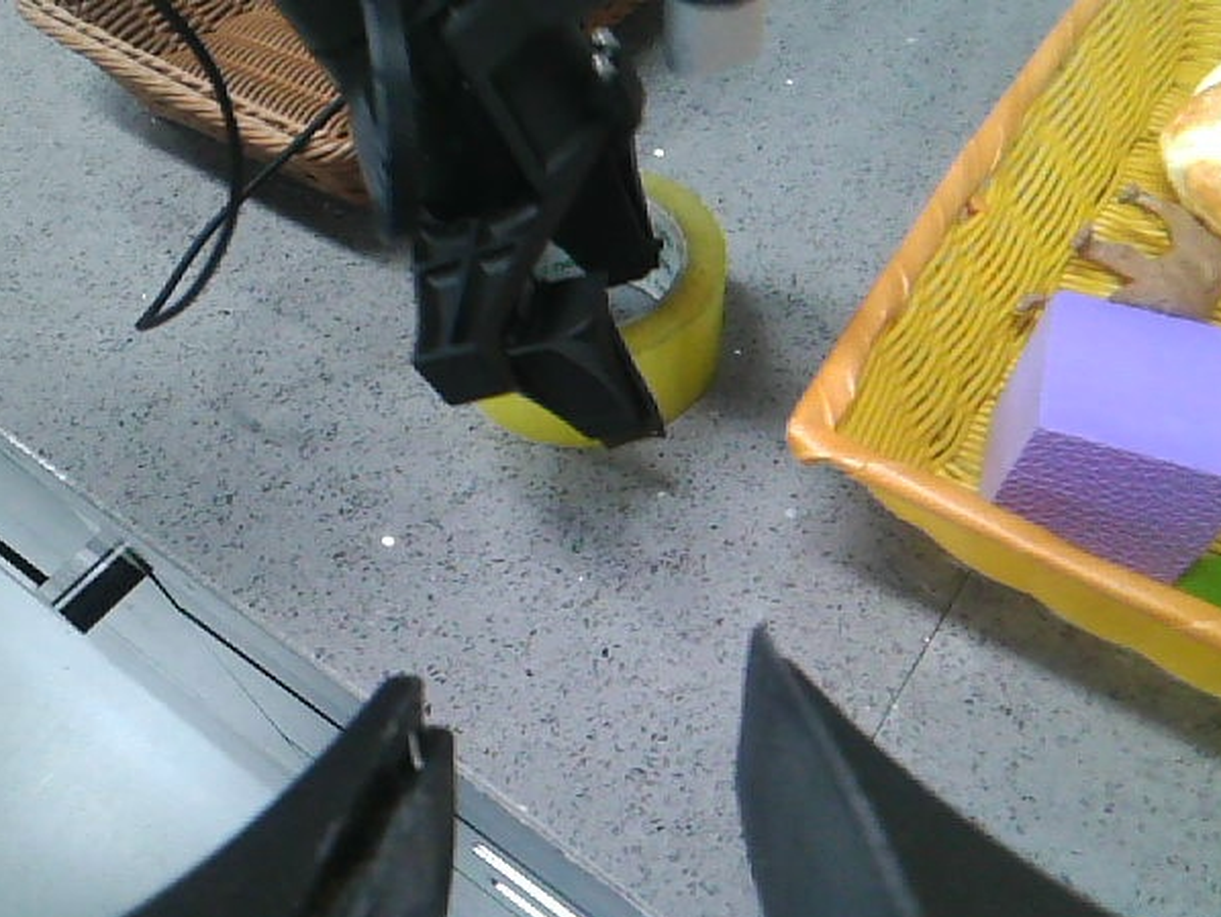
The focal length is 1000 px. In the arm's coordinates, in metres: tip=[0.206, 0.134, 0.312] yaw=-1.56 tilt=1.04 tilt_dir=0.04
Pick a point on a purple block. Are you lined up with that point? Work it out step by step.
Purple block: at (1109, 440)
Going straight down, the gripper lands: below the image
Error right in the image ≈ 0.138 m
Error up in the image ≈ 0.134 m
Image right, in the arm's axes = (cos(yaw), sin(yaw)) = (cos(-1.56), sin(-1.56)) = (0.011, -1.000)
Image up, in the arm's axes = (-sin(yaw), cos(yaw)) = (1.000, 0.011)
Move = error right × image right + error up × image up = 0.138 × (0.011, -1.000) + 0.134 × (1.000, 0.011) = (0.136, -0.137) m
New position = tip + move = (0.206, 0.134) + (0.136, -0.137) = (0.342, -0.003) m
Length of the move = √(0.136² + (-0.137)²) = 0.193 m
Lined up (within 0.02 m)? 0.193 ≥ 0.02, so no
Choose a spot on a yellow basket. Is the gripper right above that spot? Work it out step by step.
Yellow basket: at (895, 409)
Going straight down, the gripper lands: below the image
Error right in the image ≈ 0.093 m
Error up in the image ≈ 0.171 m
Image right, in the arm's axes = (cos(yaw), sin(yaw)) = (cos(-1.56), sin(-1.56)) = (0.011, -1.000)
Image up, in the arm's axes = (-sin(yaw), cos(yaw)) = (1.000, 0.011)
Move = error right × image right + error up × image up = 0.093 × (0.011, -1.000) + 0.171 × (1.000, 0.011) = (0.172, -0.091) m
New position = tip + move = (0.206, 0.134) + (0.172, -0.091) = (0.378, 0.043) m
Length of the move = √(0.172² + (-0.091)²) = 0.195 m
Lined up (within 0.02 m)? 0.195 ≥ 0.02, so no
